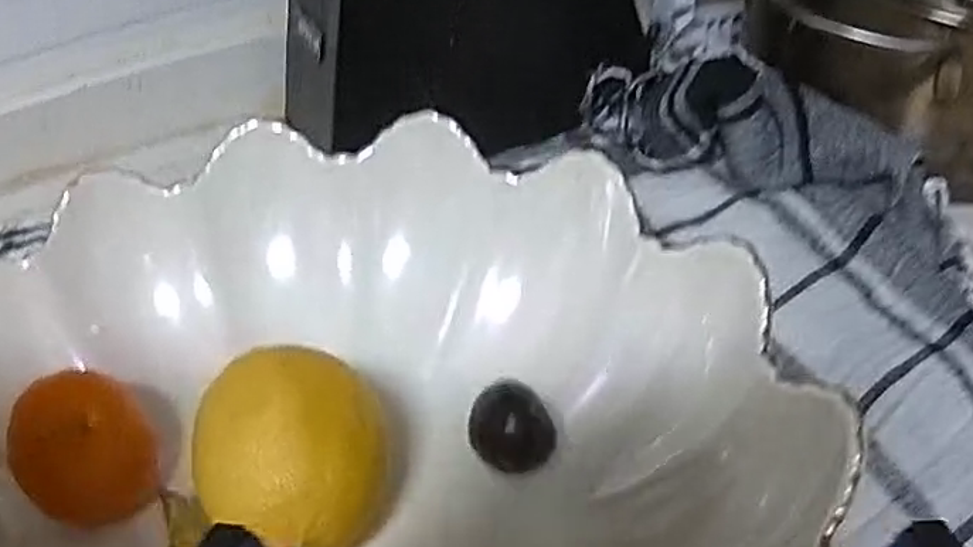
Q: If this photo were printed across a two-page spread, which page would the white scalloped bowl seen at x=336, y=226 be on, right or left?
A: Left.
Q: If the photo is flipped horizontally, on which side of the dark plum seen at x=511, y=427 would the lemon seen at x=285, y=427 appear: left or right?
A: Right.
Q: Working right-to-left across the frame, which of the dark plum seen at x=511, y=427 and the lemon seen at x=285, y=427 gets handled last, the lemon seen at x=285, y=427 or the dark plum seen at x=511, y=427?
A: The lemon.
